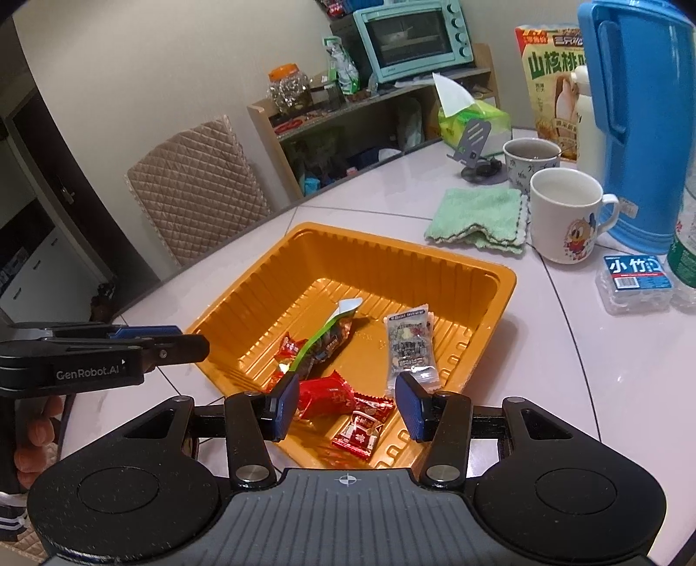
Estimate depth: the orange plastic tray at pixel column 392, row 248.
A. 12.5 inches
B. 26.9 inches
A
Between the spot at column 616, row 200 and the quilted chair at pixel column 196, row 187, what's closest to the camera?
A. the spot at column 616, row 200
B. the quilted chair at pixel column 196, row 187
A
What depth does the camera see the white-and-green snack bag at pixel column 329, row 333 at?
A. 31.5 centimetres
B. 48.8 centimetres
A
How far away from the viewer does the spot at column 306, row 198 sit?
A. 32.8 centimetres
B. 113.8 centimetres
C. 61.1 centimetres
C
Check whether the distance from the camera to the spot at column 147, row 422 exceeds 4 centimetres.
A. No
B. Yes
B
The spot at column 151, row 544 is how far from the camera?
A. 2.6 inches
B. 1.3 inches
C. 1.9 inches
B
